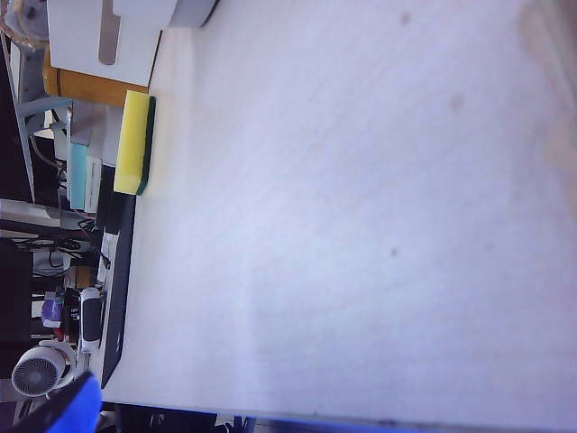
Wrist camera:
camera range to the orange-yellow box at (95, 87) (cm) = 58
camera range to the surface at (249, 123) (cm) = 14
camera range to the surface at (175, 367) (cm) = 21
camera range to the surface at (19, 26) (cm) = 48
camera range to the surface at (361, 234) (cm) = 7
camera range to the surface at (519, 167) (cm) = 5
closer to camera (the surface at (248, 412) vs the surface at (151, 56)) = surface at (248, 412)
